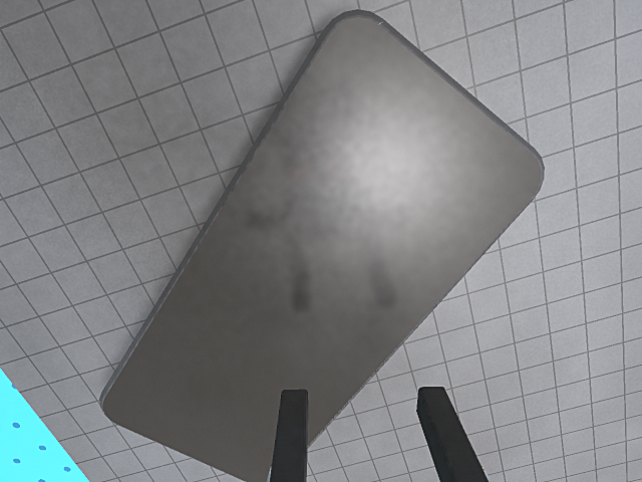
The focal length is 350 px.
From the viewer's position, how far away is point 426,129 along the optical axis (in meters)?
0.090

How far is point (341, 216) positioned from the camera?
0.098m

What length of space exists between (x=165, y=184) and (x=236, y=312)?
0.144 feet

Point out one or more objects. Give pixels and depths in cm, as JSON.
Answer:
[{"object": "phone", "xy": [323, 249], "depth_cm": 10.1}]

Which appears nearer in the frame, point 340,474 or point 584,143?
point 584,143

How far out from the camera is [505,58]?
9.3 centimetres

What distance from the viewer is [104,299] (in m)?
0.114

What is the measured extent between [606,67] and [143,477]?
21.2 centimetres

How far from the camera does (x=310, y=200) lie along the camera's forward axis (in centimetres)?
9.6

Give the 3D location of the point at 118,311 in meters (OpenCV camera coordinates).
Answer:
(-0.067, 0.024, 0.115)

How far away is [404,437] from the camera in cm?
13.7

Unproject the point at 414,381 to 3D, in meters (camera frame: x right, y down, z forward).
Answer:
(0.035, 0.052, 0.128)

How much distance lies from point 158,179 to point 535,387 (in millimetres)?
150

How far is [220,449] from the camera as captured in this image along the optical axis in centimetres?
12.6

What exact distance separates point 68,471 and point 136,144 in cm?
13.7

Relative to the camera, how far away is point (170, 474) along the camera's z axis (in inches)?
5.55

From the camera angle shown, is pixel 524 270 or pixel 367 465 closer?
pixel 524 270

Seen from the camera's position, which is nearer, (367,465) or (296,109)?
(296,109)
